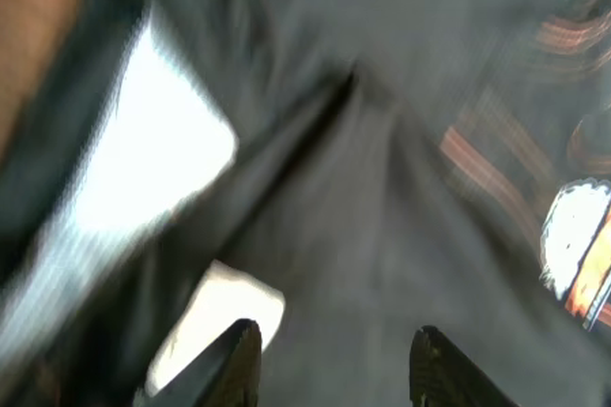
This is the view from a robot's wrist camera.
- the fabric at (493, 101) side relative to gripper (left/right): right
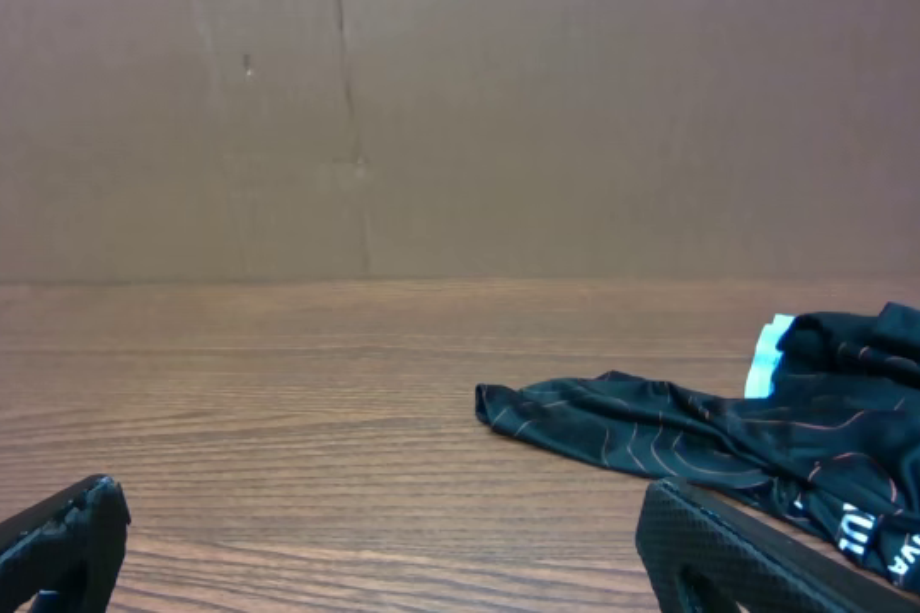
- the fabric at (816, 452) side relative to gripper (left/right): right
